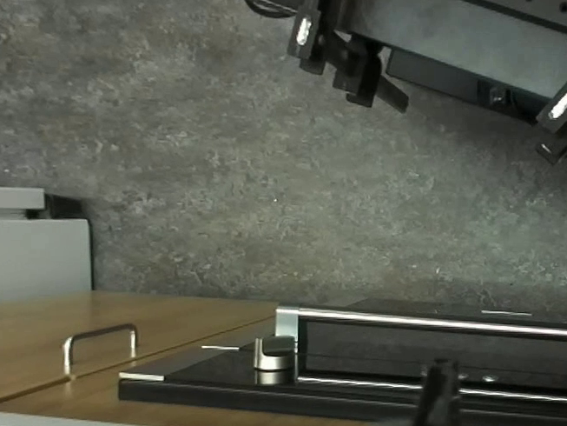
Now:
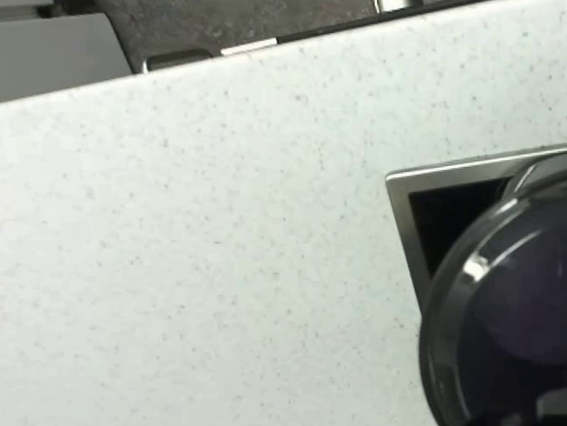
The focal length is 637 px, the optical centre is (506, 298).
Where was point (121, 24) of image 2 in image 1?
[98, 231]
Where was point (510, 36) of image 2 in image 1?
out of view
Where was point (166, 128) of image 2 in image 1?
out of view
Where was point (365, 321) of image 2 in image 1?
out of view
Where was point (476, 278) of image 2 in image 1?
out of view
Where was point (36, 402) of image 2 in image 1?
out of view
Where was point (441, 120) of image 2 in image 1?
out of view
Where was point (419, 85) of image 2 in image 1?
out of view
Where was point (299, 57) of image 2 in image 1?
out of view
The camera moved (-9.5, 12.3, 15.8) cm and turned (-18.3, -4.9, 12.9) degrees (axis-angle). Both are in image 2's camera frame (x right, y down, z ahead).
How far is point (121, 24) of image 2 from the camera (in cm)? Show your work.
In image 1: (98, 231)
Lens distortion: small
Corrected for the turn = (98, 231) rotated by (18.3, 4.9, -12.9) degrees = (121, 114)
Disparity in y = 114 - 24 = 90 px
Pixels from centre = 114 - 298 = -184 px
Depth = (focal length · move down - pixels from centre · move ahead) / disparity = (637 · 12.3 - (-184) · 15.8) / 90 = (7835.1 - (-2907.2)) / 90 = 10742.3 / 90 = 119.4 cm
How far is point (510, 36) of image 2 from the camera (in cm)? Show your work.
In image 1: out of view, so can't triangulate
Estimated depth ≈ 28.2 cm
